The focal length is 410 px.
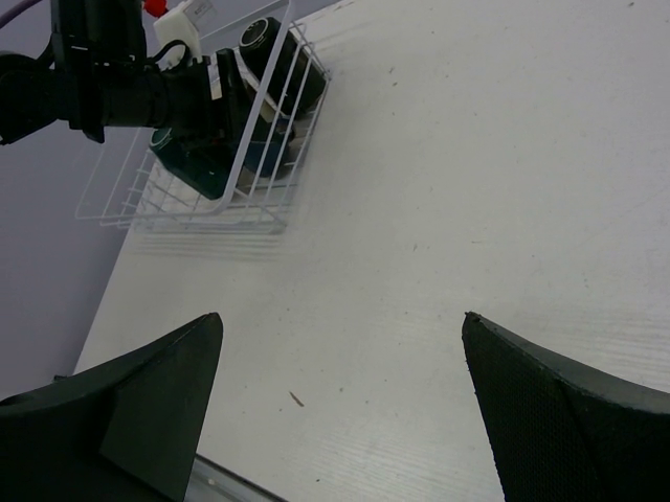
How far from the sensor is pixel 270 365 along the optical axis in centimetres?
46.6

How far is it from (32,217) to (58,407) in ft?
2.703

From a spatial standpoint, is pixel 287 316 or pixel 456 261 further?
pixel 287 316

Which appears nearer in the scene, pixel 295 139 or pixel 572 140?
pixel 572 140

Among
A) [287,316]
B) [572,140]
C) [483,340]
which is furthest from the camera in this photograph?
[287,316]

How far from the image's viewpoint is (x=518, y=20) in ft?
1.421

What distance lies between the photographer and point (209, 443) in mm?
479

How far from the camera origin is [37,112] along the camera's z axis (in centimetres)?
33.9

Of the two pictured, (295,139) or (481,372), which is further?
(295,139)

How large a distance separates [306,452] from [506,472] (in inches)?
13.15

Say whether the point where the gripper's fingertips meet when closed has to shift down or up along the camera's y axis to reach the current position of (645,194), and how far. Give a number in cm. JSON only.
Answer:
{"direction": "up", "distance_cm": 6.6}

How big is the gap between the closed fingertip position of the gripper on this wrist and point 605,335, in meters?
0.242

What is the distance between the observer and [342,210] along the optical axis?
1.590ft

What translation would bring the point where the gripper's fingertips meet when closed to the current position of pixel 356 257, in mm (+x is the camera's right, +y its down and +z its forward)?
(16, -18, 299)

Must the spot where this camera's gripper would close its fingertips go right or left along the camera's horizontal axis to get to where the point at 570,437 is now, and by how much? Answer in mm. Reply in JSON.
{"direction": "right", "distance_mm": 44}

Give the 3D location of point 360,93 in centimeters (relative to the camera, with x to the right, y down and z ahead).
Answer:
(2.3, -21.5, 53.9)

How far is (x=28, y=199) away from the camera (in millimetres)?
706

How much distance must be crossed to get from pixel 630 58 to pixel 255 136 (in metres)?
0.394

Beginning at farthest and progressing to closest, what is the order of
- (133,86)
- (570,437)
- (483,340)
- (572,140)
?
1. (133,86)
2. (572,140)
3. (483,340)
4. (570,437)

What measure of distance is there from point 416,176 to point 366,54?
228 millimetres

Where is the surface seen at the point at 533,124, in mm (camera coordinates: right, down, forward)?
(177, -124, 382)

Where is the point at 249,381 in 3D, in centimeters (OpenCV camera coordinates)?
(-10.9, 14.4, 47.7)

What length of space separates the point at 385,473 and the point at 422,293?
6.32 inches

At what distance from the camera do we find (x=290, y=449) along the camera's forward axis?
41.3 cm

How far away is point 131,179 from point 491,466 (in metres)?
0.824

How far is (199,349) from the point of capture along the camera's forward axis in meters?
0.123

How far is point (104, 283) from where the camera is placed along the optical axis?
811mm
